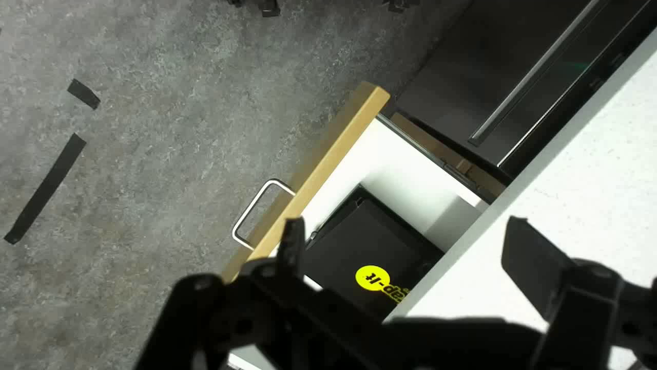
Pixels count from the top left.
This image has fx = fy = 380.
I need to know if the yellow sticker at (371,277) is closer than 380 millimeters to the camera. no
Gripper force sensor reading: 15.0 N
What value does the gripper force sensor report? 15.0 N
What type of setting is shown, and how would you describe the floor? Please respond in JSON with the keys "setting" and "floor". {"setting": "indoor", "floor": "mottled grey"}
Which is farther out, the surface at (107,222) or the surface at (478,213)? the surface at (107,222)
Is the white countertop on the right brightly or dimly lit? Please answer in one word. Brightly
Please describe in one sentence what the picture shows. The picture shows a downward view of an open drawer with a wooden front and a metal handle, containing a black object with a yellow logo, beside a white countertop and a grey floor, with black gripper parts at the lower edge.
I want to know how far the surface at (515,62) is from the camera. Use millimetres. 633 millimeters
